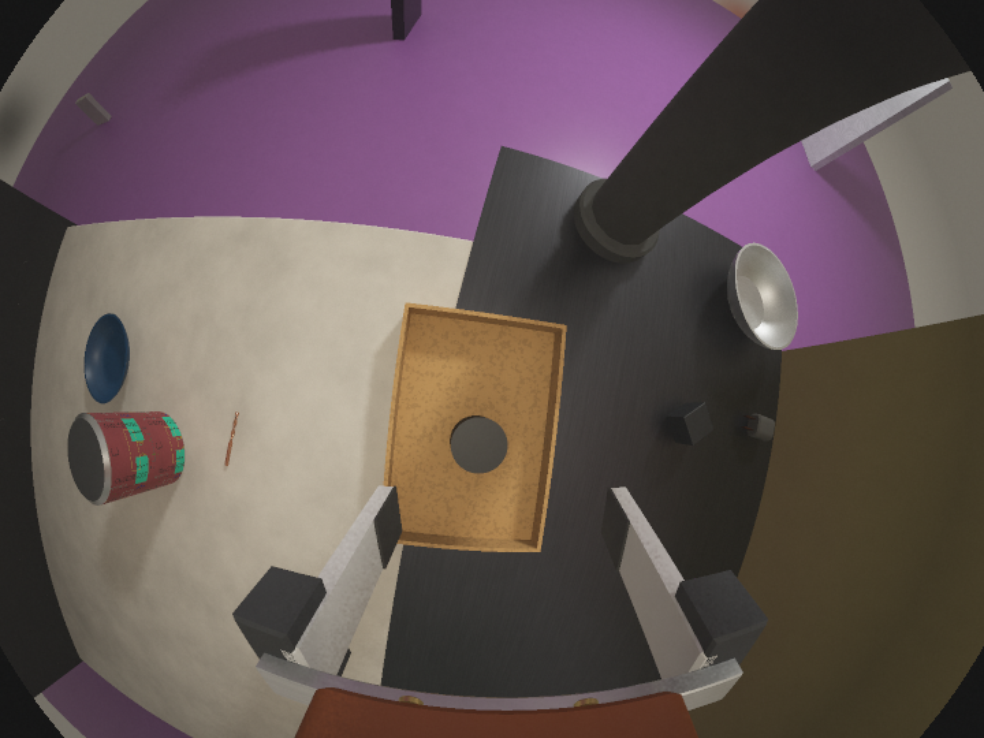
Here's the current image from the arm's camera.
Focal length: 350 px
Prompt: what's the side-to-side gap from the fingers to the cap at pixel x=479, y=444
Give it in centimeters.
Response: It comes to 1.7 centimeters to the left.

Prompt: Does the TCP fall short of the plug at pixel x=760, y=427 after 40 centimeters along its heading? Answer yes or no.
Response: No

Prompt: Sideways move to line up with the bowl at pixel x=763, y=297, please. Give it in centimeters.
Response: It comes to 32.9 centimeters to the right.

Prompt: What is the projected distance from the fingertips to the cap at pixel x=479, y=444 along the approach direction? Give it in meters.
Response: The cap at pixel x=479, y=444: 0.117 meters.

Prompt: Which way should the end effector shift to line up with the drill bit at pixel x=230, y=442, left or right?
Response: Confirmed: left.

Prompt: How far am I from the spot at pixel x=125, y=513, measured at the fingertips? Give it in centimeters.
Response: roughly 44.7 centimeters

